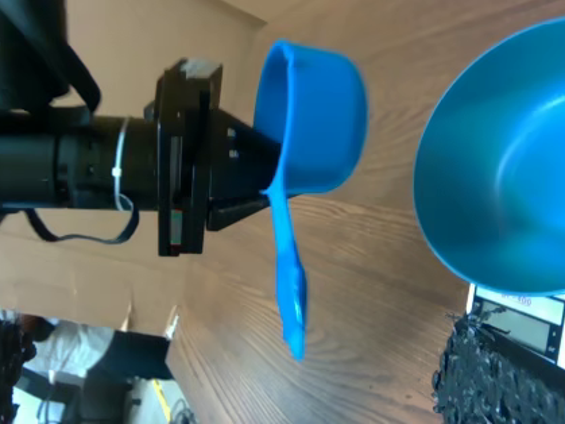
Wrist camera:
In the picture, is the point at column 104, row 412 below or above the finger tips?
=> below
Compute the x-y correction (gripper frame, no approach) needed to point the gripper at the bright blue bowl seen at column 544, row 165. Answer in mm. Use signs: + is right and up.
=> [215, -47]
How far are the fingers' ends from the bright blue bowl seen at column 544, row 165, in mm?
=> 306
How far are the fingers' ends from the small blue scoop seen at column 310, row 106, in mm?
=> 140
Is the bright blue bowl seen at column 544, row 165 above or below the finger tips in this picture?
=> above
